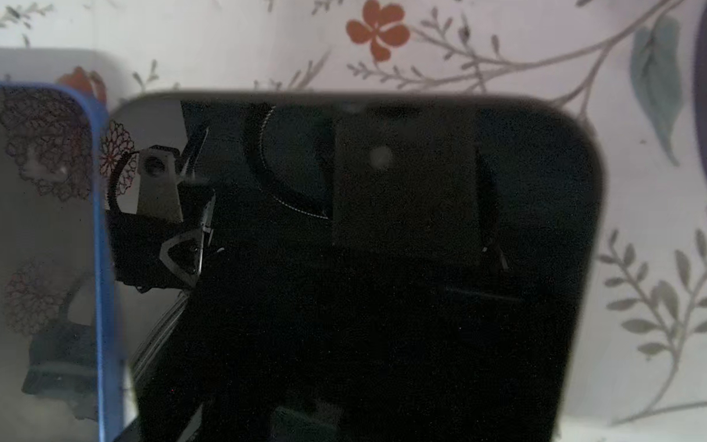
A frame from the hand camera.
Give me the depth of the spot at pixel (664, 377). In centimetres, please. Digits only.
10.8
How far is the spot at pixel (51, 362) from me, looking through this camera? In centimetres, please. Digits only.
9.9
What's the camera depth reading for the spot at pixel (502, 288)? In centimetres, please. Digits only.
9.8
